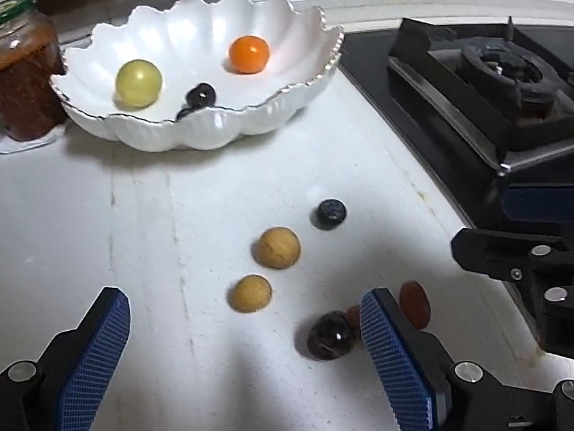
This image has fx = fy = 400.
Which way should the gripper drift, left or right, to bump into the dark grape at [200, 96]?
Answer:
Left.
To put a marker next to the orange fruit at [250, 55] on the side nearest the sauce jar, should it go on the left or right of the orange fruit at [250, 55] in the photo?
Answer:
Left.
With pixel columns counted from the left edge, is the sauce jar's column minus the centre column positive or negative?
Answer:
Negative.
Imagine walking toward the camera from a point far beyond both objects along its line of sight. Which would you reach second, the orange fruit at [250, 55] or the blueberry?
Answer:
The blueberry.
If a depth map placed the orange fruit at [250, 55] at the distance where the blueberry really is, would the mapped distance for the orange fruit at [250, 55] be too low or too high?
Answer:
Too low.
